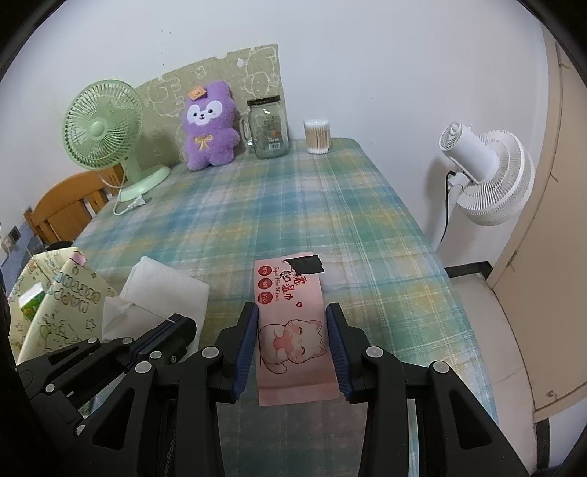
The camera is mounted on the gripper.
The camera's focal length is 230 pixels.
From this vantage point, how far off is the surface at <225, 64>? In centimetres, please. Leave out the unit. 39.6
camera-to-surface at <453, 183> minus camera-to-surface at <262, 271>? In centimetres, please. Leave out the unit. 31.4
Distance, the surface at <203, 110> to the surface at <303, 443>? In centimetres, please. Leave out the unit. 59.0
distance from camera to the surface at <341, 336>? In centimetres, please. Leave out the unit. 8.9
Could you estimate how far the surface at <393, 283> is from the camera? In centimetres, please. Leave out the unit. 20.0
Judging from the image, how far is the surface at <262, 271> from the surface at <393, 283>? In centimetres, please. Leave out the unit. 13.0
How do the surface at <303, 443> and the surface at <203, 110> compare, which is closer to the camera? surface at <303, 443>
